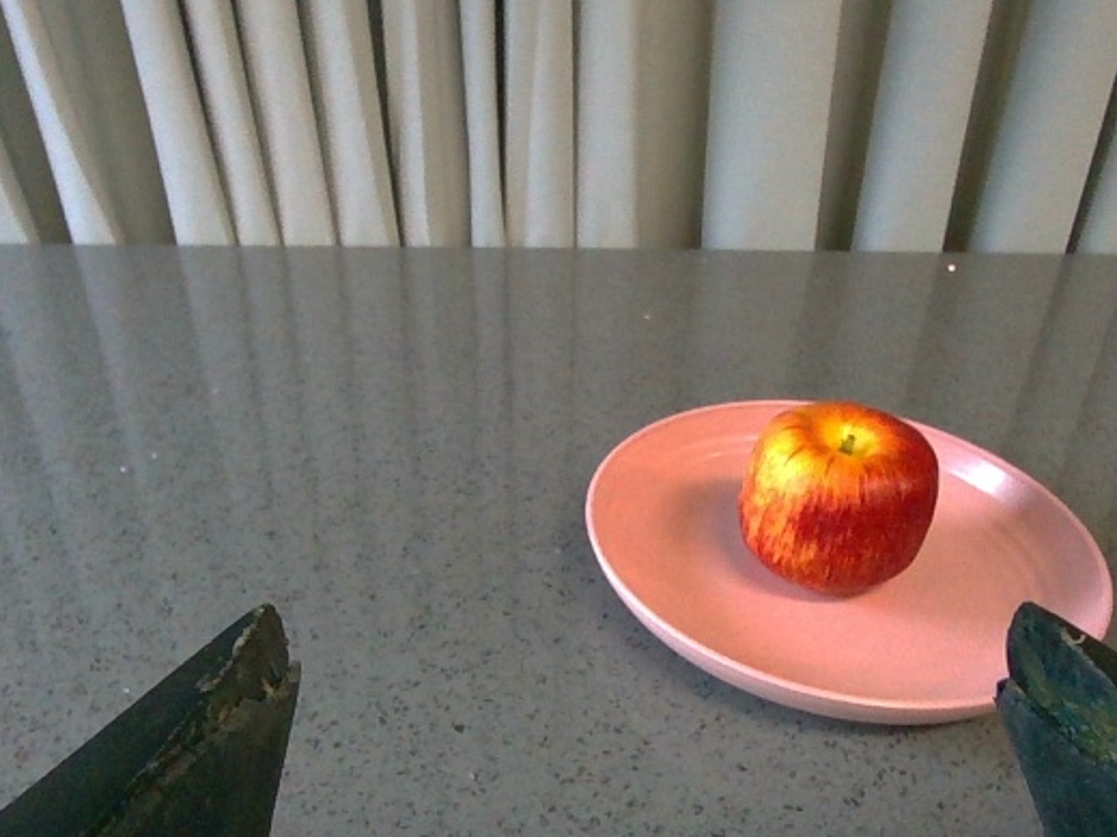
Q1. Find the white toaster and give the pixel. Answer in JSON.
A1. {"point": null}

Q2. Looking at this photo, what's the depth of the plate at (666, 551)? (Unit: centimetres) Answer in JSON.
A2. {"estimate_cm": 35.0}

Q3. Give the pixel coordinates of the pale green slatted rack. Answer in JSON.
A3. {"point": null}

